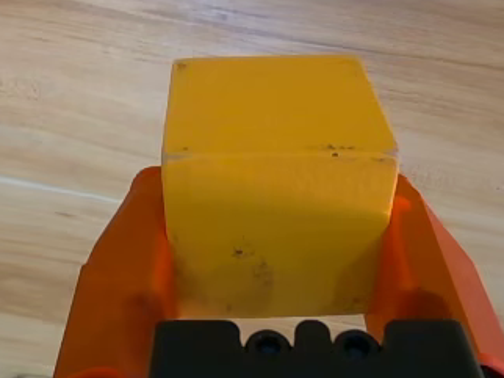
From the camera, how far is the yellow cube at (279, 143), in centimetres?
11.2
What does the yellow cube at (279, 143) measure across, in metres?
0.043
